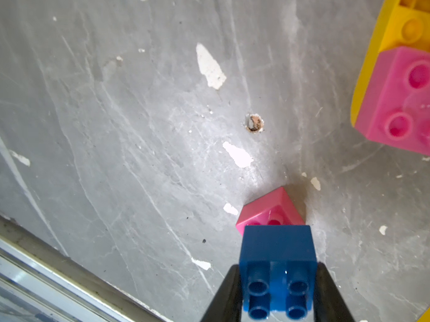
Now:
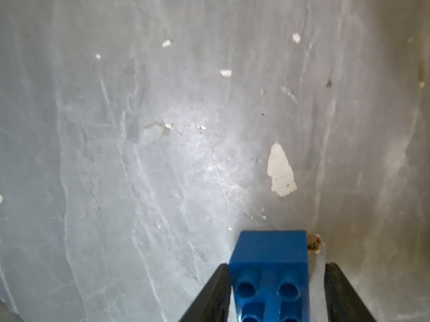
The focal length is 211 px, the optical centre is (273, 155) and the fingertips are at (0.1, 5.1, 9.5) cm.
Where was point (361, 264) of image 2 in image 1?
[298, 130]
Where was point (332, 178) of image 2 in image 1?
[249, 59]
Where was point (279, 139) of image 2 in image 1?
[199, 39]
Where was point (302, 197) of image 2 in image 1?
[233, 85]
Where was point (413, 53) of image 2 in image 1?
out of view
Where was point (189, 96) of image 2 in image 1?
[125, 27]
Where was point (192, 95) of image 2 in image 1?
[127, 25]
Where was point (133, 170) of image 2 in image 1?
[107, 104]
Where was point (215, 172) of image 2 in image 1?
[163, 85]
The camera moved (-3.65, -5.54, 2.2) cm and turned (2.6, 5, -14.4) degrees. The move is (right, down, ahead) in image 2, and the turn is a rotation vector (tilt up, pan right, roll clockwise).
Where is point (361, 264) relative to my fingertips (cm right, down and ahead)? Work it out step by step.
Same point in image 1: (298, 130)
Lens distortion: small
Without the rotation = (298, 130) rotated by (-2.6, -5, 14.4) degrees = (284, 144)
Disparity in y = 144 − 264 = -120 px
Pixels from centre = 144 − 155 = -11 px
Depth = (focal length × move down − pixels from centre × move ahead) / disparity = (211 × (-5.54) − (-11) × 2.2) / (-120) = (-1168.94 − (-24.2)) / (-120) = -1144.74 / (-120) = 9.5 cm
Right of the camera ≈ 4.0 cm
Down from the camera ≈ 4.6 cm
Offset = (right, down, depth) − fingertips = (4.0, 4.6, 9.5) − (0.1, 5.1, 9.5) = (3.9, -0.5, 0.0) cm
Between the fingers? maybe
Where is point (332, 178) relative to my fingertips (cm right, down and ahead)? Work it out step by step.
Same point in image 1: (249, 59)
Lens distortion: small
Without the rotation = (249, 59) rotated by (-2.6, -5, 14.4) degrees = (254, 64)
Disparity in y = 64 − 178 = -114 px
Pixels from centre = 64 − 155 = -91 px
Depth = (focal length × move down − pixels from centre × move ahead) / disparity = (211 × (-5.54) − (-91) × 2.2) / (-114) = (-1168.94 − (-200.2)) / (-114) = -968.74 / (-114) = 8.5 cm
Right of the camera = (x − centre x) × depth / focal length = (332 − 273) × 8.5 / 211 = 2.4 cm
Down from the camera = (y − centre y) × depth / focal length = (178 − 155) × 8.5 / 211 = 0.9 cm
Offset = (right, down, depth) − fingertips = (2.4, 0.9, 8.5) − (0.1, 5.1, 9.5) = (2.3, -4.2, -1.0) cm
Between the fingers? no
